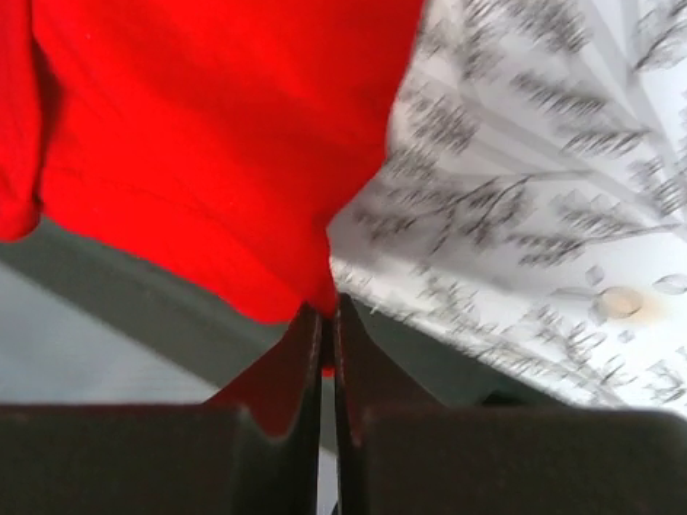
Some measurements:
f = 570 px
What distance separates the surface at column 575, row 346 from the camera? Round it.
15 cm
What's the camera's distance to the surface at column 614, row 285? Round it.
13 cm
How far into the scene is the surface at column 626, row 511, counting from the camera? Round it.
3 cm
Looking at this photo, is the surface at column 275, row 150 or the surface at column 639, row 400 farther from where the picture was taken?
the surface at column 639, row 400
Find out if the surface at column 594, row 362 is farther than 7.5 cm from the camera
yes
